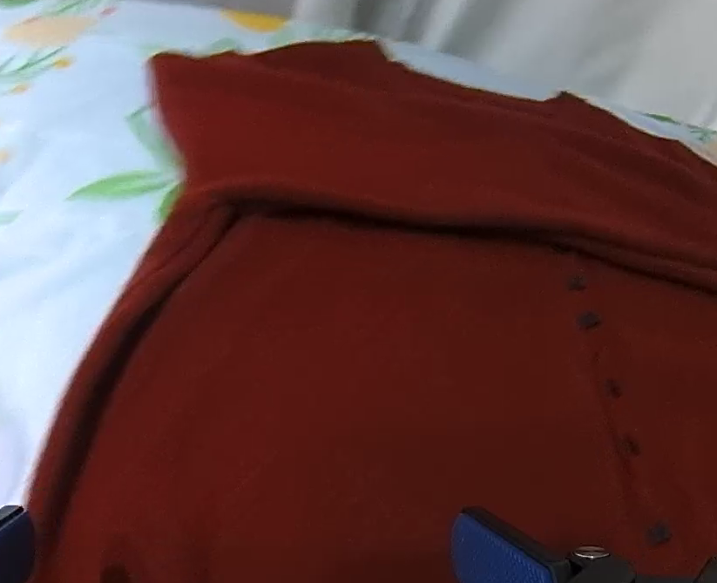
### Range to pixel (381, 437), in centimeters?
22.9 cm.

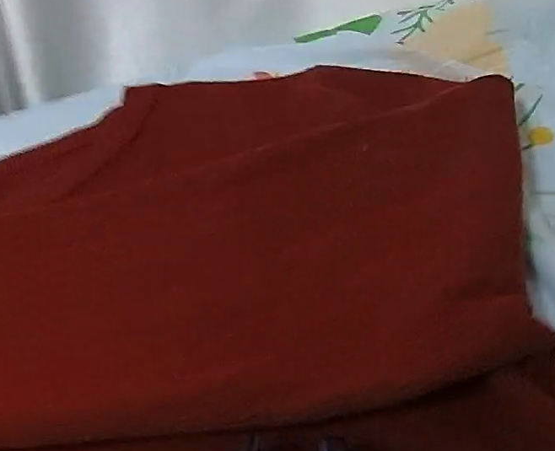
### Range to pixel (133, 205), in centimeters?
24.5 cm.

